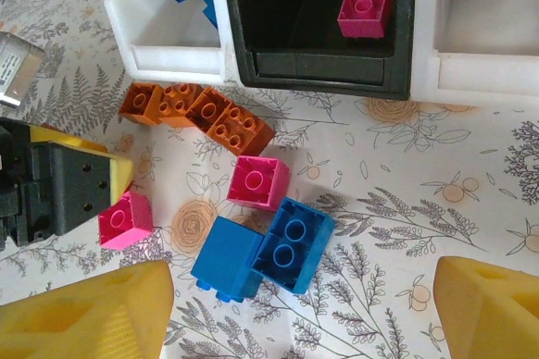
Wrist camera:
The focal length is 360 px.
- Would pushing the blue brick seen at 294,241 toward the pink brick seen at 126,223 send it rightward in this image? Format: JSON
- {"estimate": "no"}
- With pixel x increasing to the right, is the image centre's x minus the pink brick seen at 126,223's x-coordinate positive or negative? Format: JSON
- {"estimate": "positive"}
